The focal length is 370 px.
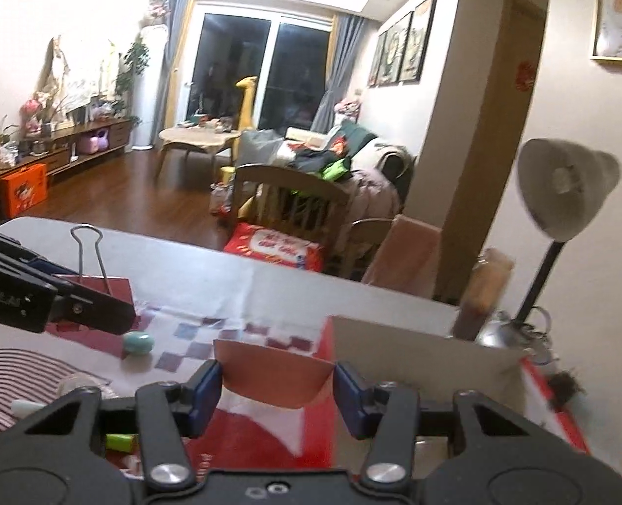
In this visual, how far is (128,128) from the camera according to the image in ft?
12.825

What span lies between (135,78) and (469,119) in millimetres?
3919

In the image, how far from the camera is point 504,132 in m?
1.953

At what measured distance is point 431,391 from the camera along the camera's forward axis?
1.388ft

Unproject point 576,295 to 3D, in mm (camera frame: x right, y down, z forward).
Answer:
(628, 85, 692)

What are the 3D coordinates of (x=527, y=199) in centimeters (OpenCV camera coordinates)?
(31.6, -8.2, 46.3)

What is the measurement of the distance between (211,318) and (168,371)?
0.125 m

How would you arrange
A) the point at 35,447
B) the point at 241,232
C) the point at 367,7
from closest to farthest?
the point at 35,447 < the point at 241,232 < the point at 367,7

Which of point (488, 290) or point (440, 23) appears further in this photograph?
point (440, 23)

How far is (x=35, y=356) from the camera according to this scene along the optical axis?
33.8 centimetres

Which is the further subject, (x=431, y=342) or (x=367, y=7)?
(x=367, y=7)

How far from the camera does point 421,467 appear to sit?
331mm

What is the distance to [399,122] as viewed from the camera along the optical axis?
8.370ft

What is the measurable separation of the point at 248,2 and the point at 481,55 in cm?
356.5

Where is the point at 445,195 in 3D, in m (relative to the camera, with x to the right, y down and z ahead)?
(0.820, -0.353, 2.120)

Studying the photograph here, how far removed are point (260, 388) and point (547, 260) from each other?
63.4 centimetres

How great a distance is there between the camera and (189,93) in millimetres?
4434

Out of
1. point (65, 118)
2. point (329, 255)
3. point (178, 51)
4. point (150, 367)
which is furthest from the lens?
point (178, 51)

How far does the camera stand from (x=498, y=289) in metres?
0.535

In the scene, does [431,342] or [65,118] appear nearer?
[431,342]

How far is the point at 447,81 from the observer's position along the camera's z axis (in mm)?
1834

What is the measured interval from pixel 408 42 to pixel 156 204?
7.973ft

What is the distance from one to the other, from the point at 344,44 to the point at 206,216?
304.4 centimetres
